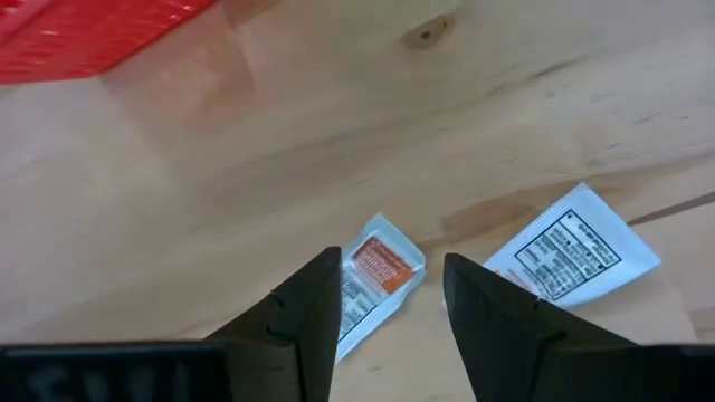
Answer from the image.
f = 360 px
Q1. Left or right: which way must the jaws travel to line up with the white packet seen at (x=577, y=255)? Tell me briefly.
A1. The answer is right.

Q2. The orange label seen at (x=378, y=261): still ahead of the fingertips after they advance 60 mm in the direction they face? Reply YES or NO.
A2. NO

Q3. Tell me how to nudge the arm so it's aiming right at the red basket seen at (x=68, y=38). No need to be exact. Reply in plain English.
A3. 109 mm left and 67 mm up to line up with the red basket.

